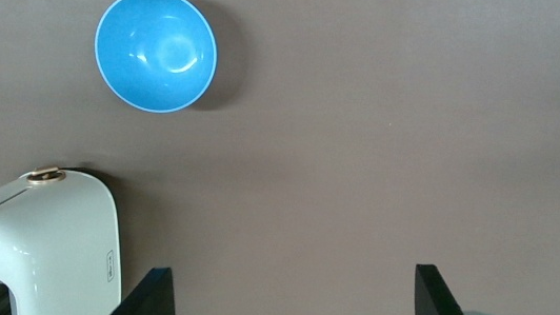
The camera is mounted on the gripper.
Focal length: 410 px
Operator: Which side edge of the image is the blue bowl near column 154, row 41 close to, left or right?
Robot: left
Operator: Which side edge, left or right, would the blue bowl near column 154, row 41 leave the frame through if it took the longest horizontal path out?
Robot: right
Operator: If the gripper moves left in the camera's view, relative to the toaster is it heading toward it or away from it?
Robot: toward it
